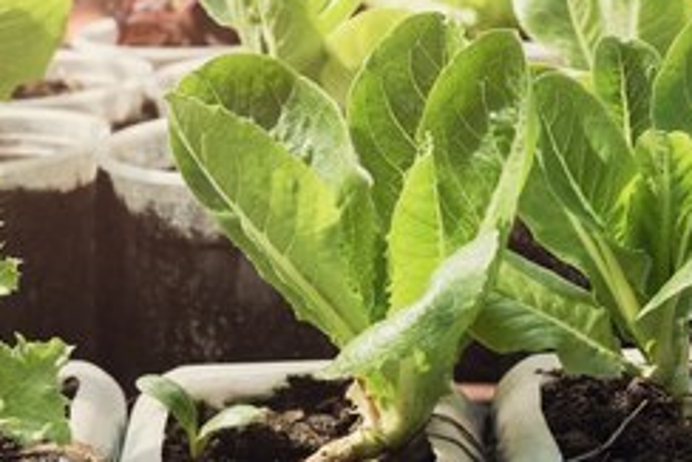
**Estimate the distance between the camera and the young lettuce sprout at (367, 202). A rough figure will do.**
0.73m.

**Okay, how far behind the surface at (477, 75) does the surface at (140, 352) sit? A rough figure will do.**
0.16m.

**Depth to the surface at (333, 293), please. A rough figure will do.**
0.72m.

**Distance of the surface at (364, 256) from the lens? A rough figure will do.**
0.73m.

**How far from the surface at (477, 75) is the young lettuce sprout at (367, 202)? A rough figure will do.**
0.05m.

